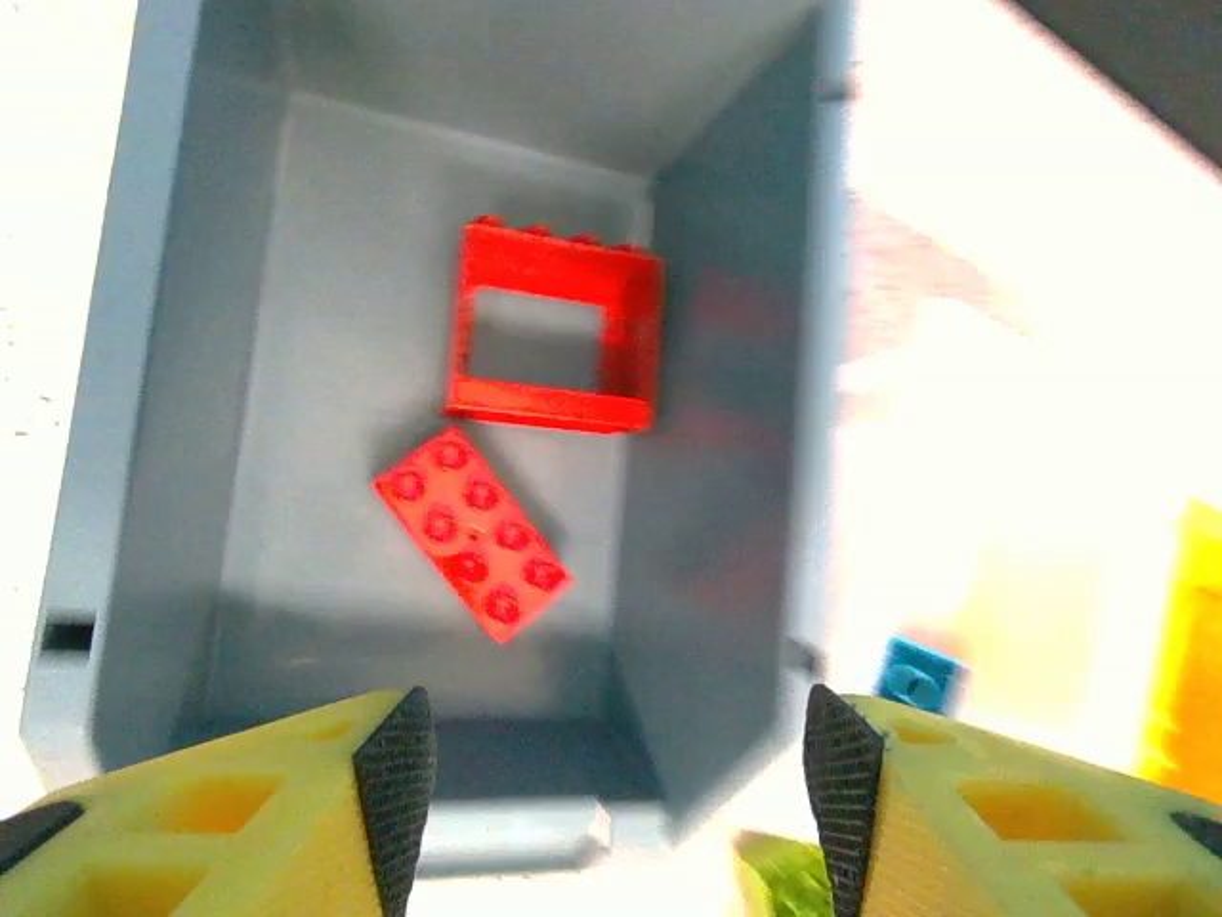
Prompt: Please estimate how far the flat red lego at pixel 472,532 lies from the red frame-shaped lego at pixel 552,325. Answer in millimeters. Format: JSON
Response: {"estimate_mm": 81}

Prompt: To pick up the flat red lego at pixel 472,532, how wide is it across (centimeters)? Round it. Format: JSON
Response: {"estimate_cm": 3}

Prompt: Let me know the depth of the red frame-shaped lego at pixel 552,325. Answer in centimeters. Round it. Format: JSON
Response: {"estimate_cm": 27}

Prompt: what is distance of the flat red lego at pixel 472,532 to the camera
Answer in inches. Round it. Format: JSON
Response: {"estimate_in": 9}

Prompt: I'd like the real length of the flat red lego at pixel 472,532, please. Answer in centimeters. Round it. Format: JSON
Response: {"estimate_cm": 7}

